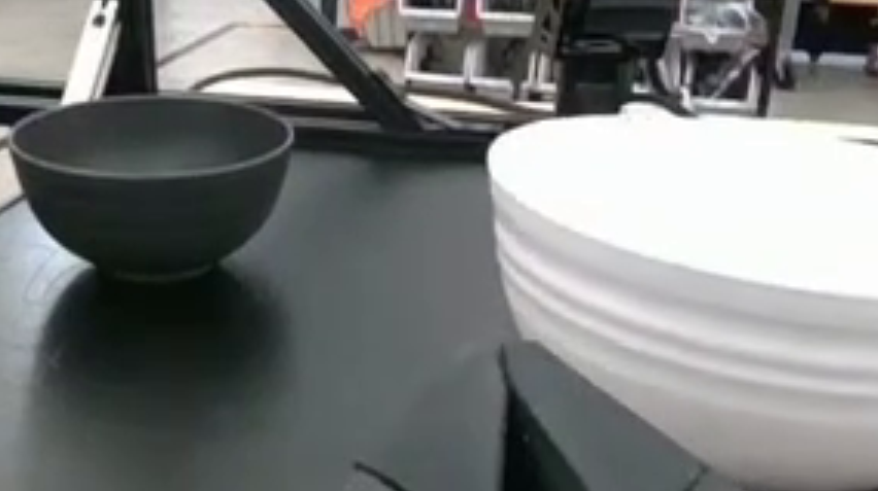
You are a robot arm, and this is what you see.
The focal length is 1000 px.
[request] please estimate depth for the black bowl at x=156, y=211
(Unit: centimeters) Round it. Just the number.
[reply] 47
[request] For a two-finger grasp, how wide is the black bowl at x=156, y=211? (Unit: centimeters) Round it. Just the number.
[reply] 12
